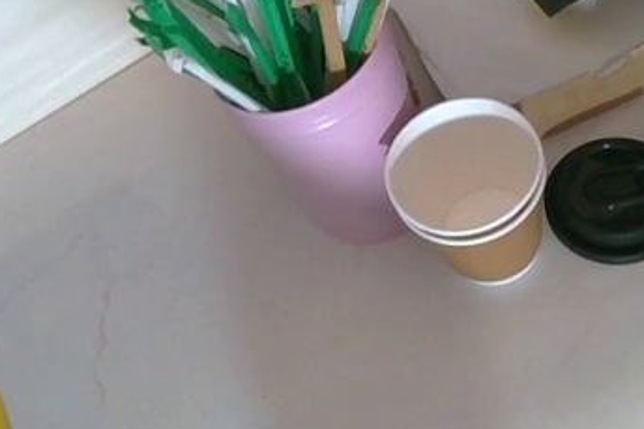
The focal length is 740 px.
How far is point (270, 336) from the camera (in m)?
0.502
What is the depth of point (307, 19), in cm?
38.9
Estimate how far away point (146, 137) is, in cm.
64.4
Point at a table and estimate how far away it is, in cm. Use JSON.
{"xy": [141, 328], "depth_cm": 53.8}
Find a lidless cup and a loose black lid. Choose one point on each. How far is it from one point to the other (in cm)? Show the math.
Lidless cup: at (467, 193), depth: about 40.8 cm
Loose black lid: at (616, 201), depth: about 45.7 cm
Offset across the image: about 10.1 cm
Depth offset = 45.7 - 40.8 = 4.9 cm
Total distance = sqrt(offset across the image^2 + depth offset^2) = sqrt(10.1^2 + 4.9^2) = 11.2 cm
